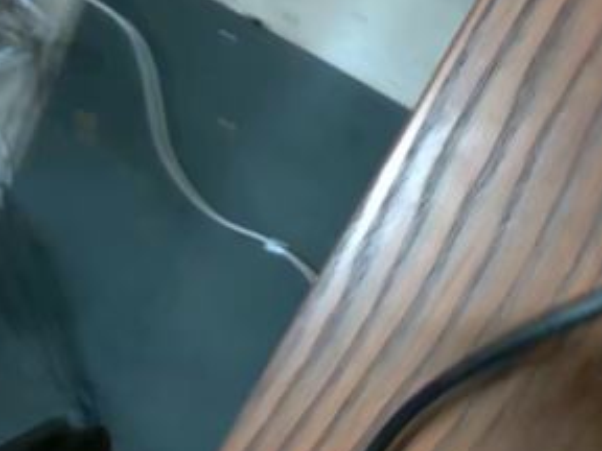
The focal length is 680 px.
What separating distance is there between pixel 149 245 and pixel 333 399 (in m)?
0.98

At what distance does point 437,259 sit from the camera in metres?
0.17

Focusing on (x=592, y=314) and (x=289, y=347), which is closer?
(x=592, y=314)

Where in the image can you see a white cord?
[176, 170]

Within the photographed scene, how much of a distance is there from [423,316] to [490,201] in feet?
0.12

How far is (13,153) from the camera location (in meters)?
1.25

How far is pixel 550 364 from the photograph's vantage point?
166 millimetres

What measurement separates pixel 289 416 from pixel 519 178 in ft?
0.30

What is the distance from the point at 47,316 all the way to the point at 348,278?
1142 millimetres

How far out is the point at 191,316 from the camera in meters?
1.11

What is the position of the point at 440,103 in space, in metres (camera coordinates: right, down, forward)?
(0.036, -0.032, 0.172)

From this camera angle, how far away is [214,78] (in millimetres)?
1083

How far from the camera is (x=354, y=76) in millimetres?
993

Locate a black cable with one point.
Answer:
[569,310]

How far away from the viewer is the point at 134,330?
1.16m

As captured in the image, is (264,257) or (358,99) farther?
(264,257)

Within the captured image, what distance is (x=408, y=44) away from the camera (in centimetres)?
95.9

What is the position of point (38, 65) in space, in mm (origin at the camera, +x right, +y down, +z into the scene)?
(-432, -269, 1215)

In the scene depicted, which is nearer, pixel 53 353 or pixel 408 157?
pixel 408 157
